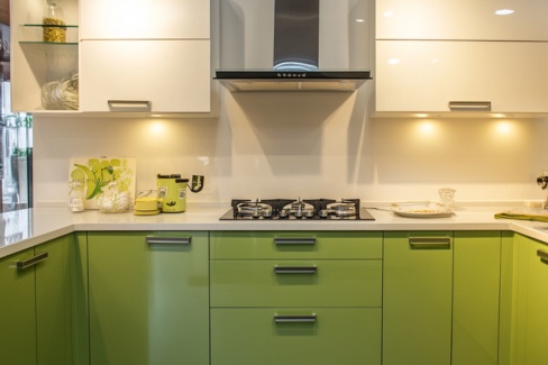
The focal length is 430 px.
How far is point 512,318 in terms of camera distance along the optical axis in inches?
83.0

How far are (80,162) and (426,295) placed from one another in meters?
2.19

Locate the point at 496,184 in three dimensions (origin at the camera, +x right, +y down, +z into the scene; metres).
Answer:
(1.41, 0.01, 2.68)

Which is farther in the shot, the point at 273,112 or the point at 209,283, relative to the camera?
the point at 273,112

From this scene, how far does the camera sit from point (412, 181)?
8.86 feet

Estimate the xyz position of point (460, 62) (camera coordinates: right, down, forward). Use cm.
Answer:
(103, -66, 232)

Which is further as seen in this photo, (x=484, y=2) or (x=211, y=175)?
(x=211, y=175)

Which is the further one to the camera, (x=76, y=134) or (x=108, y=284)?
(x=76, y=134)

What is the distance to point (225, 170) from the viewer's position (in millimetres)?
2754

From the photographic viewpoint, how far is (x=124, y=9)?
2.41 metres

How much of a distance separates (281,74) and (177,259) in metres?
1.06

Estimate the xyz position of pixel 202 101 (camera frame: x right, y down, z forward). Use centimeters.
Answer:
(-39, -44, 240)

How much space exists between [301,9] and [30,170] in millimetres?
2030

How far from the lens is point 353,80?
7.37 feet

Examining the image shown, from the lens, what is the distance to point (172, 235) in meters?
2.18

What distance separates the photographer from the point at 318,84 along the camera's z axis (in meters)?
2.44

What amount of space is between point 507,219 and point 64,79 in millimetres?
2625

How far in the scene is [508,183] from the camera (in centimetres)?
268

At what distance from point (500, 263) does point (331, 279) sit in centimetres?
84

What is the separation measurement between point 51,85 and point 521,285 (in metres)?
2.76

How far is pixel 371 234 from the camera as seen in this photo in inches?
84.1
